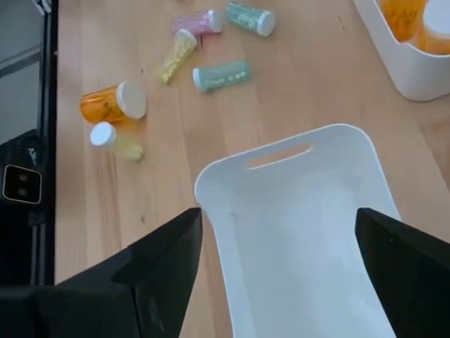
Query: which way to nudge the arm for the yellow bottle at <403, 23>, left or right
Result: Right.
Query: How much more must the gripper move forward for its fingers to be level with the yellow bottle at <403, 23>?
Result: 218 mm.
